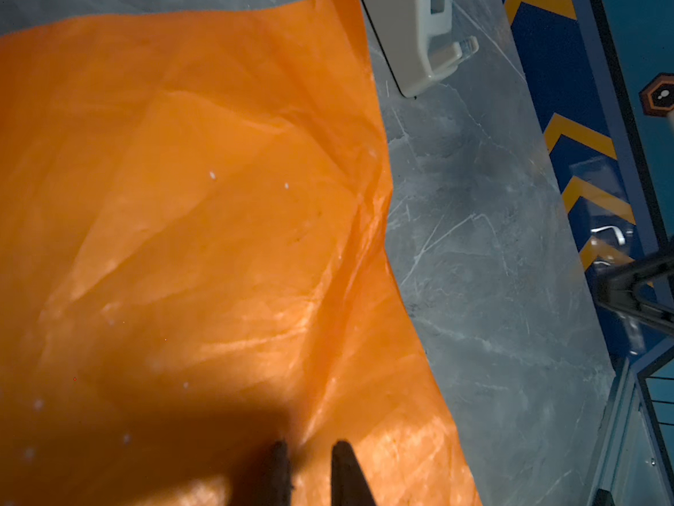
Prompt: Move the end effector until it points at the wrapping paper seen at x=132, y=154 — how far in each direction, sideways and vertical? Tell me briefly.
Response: I'd say 1.4 inches left and 2.7 inches up.

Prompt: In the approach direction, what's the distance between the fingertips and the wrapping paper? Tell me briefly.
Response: That'd be 0.4 inches.

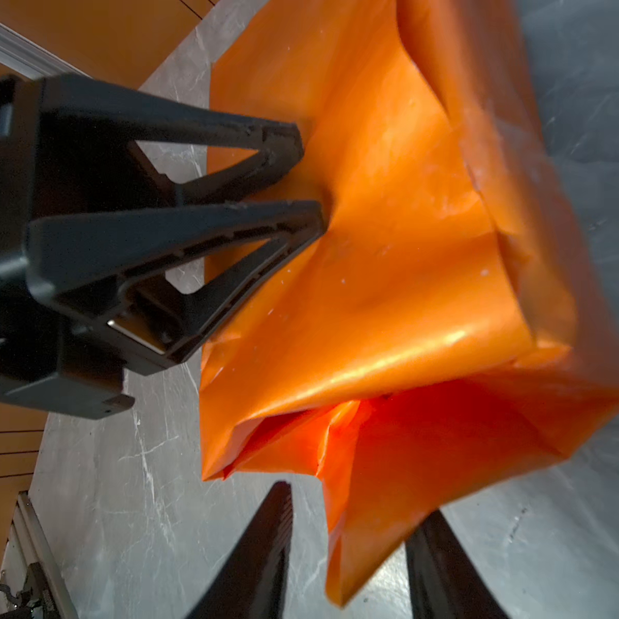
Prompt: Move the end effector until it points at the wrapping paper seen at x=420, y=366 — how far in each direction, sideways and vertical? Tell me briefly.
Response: I'd say 0.7 inches right and 1.5 inches up.

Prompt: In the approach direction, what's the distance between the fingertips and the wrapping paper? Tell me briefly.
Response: That'd be 0.2 inches.

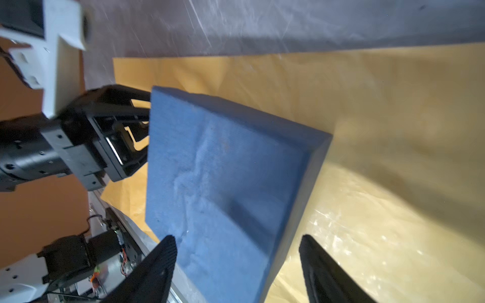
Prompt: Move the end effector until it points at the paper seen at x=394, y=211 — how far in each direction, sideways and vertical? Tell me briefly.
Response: I'd say 4.2 inches right and 0.0 inches up.

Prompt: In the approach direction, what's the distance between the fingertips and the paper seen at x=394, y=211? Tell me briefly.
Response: That'd be 0.9 inches.

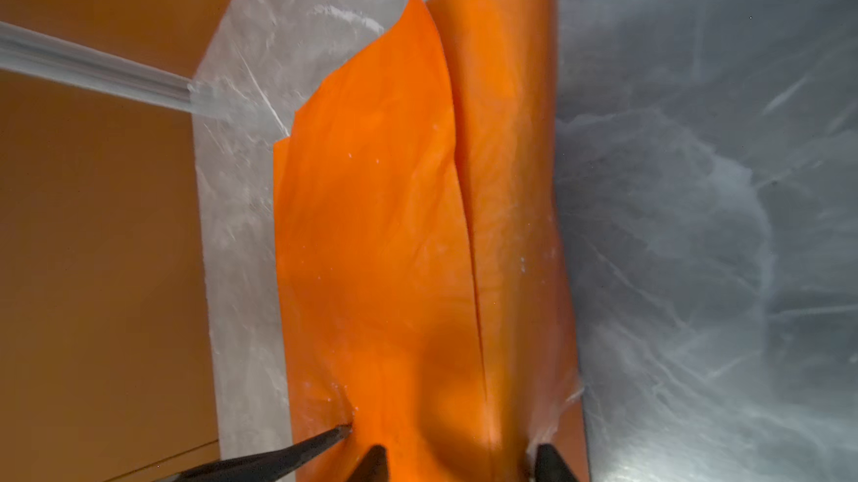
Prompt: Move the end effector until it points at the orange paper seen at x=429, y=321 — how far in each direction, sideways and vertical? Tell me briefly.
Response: I'd say 0.4 inches left and 1.1 inches up.

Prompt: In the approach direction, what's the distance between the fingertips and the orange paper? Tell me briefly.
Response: That'd be 1.0 inches.

